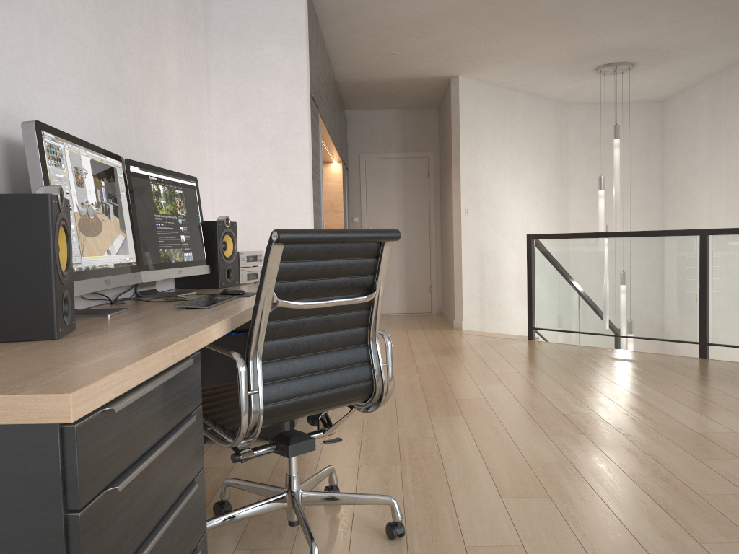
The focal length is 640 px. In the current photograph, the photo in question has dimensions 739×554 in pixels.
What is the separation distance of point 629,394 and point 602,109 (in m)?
5.50

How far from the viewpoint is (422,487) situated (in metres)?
2.47

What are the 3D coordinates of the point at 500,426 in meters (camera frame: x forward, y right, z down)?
(3.27, 0.67, 0.76)

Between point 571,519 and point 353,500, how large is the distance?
0.75m

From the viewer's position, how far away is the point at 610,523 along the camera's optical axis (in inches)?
83.8

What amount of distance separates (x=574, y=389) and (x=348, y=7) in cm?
315

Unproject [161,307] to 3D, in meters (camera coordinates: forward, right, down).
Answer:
(2.16, -0.70, 0.10)

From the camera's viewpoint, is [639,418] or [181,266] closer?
[181,266]

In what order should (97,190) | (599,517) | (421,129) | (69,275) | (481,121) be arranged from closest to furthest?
(69,275) < (97,190) < (599,517) < (481,121) < (421,129)

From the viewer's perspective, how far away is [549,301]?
592 centimetres

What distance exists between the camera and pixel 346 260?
1.89 meters

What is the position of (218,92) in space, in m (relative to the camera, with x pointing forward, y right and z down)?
(3.85, -0.91, -1.11)

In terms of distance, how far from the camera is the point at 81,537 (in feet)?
2.99

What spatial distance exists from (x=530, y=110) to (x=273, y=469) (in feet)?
20.3

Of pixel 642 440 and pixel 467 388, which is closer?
pixel 642 440

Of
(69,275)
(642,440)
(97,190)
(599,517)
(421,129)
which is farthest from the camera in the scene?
(421,129)

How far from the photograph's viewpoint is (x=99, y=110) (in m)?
2.36

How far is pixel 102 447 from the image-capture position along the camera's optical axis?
3.23 feet

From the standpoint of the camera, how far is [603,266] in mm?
5528

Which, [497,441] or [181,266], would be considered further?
[497,441]

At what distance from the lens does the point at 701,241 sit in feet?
16.1

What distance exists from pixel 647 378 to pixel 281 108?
9.74 ft

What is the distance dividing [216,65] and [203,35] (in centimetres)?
18
